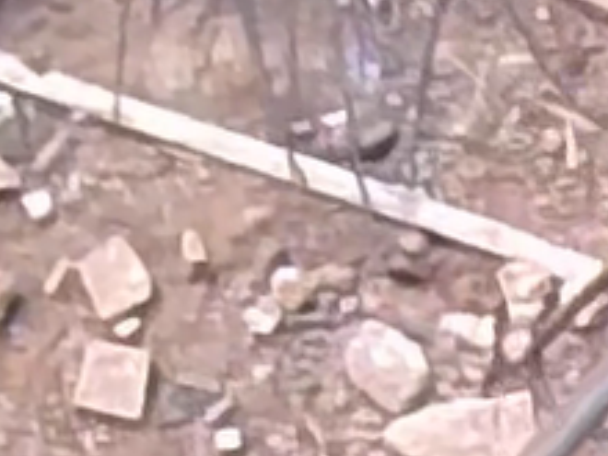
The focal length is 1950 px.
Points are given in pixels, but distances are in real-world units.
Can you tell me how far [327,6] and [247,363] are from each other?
0.143 meters

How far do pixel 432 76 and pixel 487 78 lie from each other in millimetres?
21

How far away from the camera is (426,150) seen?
0.727 m

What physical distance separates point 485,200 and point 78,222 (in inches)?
5.87

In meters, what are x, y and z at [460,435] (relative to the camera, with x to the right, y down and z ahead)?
(0.055, 0.072, 0.686)

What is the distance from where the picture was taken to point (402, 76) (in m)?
0.735

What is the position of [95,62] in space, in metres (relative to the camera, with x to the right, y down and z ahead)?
(-0.078, -0.062, 0.728)

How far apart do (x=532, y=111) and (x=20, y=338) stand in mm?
207

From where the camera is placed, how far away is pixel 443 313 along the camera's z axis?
0.700m

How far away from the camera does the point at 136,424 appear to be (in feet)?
2.253

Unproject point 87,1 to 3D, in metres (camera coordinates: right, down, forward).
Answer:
(-0.082, -0.086, 0.740)

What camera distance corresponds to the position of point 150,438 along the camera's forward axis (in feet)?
2.251

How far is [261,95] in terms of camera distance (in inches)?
28.47

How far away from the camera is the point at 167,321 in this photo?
0.698 meters

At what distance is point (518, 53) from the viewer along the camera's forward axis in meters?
0.743

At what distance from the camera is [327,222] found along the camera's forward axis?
0.712m
